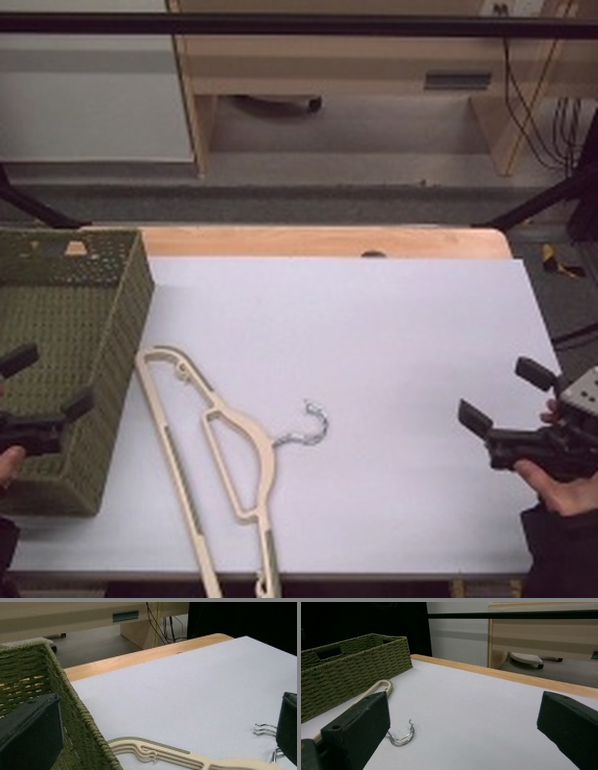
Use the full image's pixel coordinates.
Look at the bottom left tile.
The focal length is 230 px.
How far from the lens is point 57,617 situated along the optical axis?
4.557ft

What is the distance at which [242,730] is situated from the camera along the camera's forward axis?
369 millimetres

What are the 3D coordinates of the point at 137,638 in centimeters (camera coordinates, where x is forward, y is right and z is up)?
(208.8, -10.1, 43.2)

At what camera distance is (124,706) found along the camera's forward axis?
1.322ft

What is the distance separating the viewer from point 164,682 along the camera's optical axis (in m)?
0.479

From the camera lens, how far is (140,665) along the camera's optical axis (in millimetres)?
537

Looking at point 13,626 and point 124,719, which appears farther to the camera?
point 13,626

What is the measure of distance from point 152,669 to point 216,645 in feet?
0.806

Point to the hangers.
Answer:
(216, 768)

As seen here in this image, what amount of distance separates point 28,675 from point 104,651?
166.9 centimetres

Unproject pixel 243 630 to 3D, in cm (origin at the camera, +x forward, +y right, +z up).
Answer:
(137.2, 57.6, 33.4)

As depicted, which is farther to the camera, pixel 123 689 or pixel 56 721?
pixel 123 689

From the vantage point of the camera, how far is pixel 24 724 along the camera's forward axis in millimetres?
70

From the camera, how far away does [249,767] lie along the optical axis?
29.8cm

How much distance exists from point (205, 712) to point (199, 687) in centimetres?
8.3

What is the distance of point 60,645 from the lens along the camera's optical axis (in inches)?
79.84

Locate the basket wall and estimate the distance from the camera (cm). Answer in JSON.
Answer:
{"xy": [75, 714], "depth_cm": 23.1}

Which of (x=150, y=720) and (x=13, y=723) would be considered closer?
(x=13, y=723)

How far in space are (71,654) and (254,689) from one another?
65.98 inches
